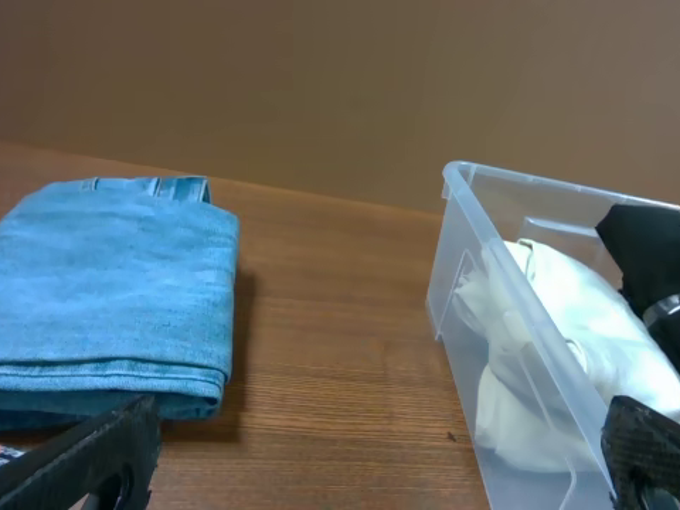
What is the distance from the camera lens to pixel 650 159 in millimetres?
587

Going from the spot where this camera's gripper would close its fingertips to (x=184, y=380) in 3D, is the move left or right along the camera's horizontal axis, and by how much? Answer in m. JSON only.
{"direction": "left", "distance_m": 0.093}

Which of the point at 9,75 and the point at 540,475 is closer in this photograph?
the point at 540,475

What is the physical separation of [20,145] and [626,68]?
0.736 m

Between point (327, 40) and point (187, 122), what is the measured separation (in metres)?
0.194

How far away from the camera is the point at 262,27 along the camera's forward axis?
1.687ft

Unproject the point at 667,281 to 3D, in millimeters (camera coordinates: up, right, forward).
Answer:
(-20, 247, 321)

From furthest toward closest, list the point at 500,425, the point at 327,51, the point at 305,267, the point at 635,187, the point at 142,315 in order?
the point at 635,187
the point at 327,51
the point at 305,267
the point at 142,315
the point at 500,425

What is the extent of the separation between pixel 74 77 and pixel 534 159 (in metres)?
0.562

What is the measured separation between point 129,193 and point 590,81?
525 mm

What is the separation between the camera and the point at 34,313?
28.7 centimetres

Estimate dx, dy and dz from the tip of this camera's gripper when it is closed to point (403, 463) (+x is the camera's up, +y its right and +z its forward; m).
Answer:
(-0.098, 0.031, 0.192)

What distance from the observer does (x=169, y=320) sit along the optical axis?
294 millimetres

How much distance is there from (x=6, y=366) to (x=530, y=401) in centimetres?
27.2

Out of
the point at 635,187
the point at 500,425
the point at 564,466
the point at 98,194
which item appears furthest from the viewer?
the point at 635,187

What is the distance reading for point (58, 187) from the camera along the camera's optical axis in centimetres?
40.1

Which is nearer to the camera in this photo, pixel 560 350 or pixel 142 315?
pixel 560 350

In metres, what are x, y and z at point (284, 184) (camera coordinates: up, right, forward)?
(0.091, -0.071, 0.609)

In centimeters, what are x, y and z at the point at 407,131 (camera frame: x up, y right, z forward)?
(15.5, 8.5, 57.1)

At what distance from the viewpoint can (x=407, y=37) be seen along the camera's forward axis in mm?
516

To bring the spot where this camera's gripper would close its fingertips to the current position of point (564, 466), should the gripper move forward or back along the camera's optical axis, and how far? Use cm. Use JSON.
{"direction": "forward", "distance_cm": 10.2}

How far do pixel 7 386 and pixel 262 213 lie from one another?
1.076 ft

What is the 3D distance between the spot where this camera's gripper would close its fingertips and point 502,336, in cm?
18.7

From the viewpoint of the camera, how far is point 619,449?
0.084 meters

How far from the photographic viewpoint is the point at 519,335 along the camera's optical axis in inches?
9.35

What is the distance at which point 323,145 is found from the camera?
1.909ft

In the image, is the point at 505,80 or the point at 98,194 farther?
the point at 505,80
